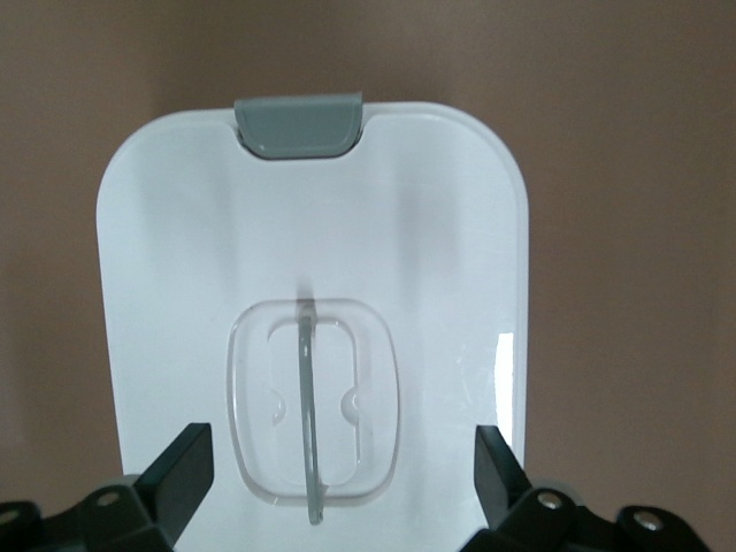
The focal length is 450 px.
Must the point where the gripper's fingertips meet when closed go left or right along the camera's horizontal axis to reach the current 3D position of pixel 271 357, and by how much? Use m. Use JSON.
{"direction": "left", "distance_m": 0.046}

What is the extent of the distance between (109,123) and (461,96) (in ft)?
0.990

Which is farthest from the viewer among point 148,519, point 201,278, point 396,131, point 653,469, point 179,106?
point 653,469

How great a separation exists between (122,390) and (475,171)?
0.233 metres

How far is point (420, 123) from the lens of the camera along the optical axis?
0.728 feet

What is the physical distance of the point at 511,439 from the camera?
252 mm

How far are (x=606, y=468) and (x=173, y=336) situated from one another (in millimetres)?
392

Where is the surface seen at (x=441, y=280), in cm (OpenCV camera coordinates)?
(3.7, 0.0, 23.6)

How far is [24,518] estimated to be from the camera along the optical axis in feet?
0.319

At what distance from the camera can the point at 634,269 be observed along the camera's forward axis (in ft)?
1.256

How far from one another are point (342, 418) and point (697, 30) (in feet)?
1.330

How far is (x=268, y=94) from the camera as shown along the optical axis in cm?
37.3

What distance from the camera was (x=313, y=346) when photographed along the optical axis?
0.812ft

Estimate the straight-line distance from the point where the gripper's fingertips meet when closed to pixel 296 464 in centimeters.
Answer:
11.5

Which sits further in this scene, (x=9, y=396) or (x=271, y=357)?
(x=9, y=396)

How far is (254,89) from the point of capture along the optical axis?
0.373m

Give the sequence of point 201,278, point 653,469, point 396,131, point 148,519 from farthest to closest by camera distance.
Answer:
1. point 653,469
2. point 201,278
3. point 396,131
4. point 148,519

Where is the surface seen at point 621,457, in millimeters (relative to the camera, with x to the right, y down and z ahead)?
(230, 162, 406)

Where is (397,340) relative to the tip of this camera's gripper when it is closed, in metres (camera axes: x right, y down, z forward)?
(0.024, -0.029, 0.080)

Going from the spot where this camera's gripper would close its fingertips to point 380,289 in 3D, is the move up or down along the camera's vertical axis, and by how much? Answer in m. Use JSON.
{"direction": "up", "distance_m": 0.058}

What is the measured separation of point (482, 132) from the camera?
224 millimetres

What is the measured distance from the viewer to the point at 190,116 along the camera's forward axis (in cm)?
23.1

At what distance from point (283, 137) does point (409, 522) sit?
23.1 cm

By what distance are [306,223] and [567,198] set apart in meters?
0.249

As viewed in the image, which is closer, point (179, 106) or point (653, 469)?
point (179, 106)

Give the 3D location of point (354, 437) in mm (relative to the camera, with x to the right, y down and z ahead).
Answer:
(-10, 91, 257)

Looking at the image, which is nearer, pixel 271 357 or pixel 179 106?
pixel 271 357
